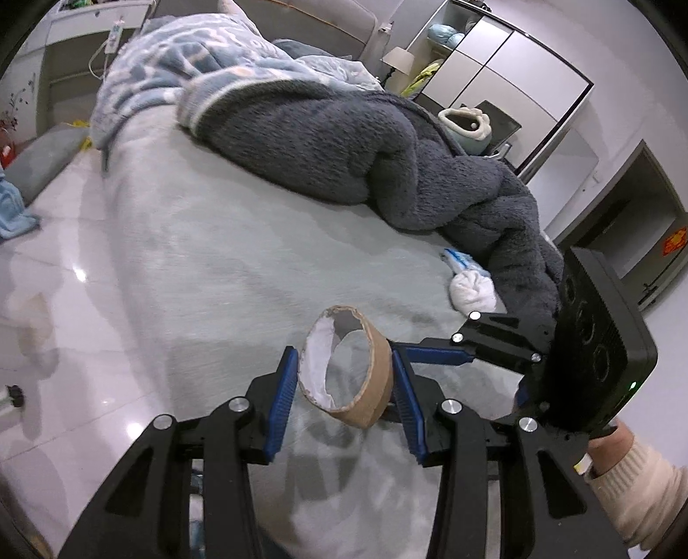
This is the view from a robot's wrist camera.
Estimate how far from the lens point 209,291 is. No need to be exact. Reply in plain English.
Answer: The camera sees point 209,291 at a depth of 0.18 m.
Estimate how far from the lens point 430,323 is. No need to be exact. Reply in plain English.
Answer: The camera sees point 430,323 at a depth of 0.26 m.
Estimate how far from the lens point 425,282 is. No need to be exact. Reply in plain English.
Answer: The camera sees point 425,282 at a depth of 0.31 m.
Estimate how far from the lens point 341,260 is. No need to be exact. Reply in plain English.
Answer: The camera sees point 341,260 at a depth of 0.26 m.
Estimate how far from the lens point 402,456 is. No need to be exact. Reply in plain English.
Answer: The camera sees point 402,456 at a depth of 0.16 m.
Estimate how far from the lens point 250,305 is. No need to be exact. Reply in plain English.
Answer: The camera sees point 250,305 at a depth of 0.19 m.
